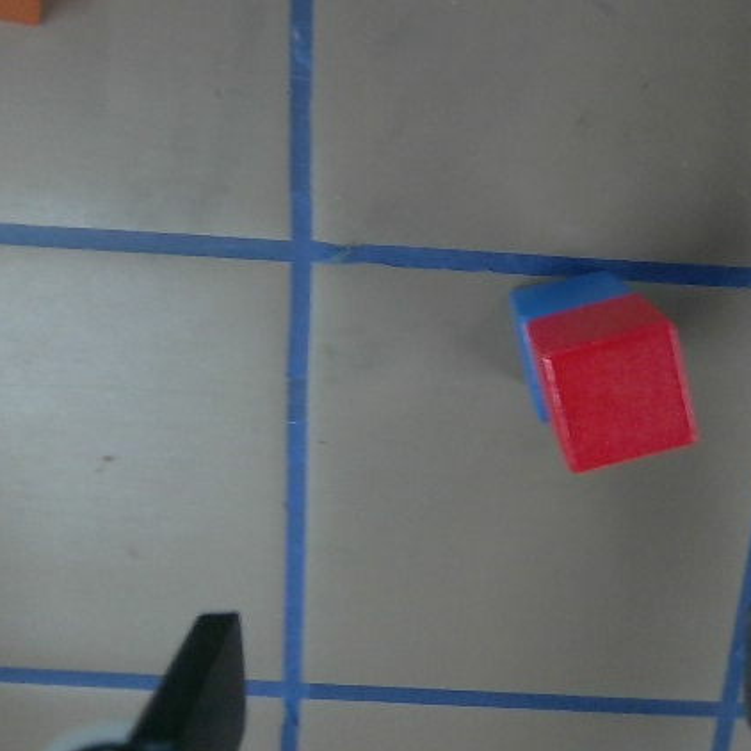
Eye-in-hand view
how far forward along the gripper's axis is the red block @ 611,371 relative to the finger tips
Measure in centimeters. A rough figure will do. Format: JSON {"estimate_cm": 15}
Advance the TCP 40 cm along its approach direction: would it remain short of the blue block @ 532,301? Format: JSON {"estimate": false}
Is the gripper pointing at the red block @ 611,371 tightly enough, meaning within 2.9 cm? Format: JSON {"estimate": false}
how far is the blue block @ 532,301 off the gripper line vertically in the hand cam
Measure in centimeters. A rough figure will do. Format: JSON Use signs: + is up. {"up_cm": 5}
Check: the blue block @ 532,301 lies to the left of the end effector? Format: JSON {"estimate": false}
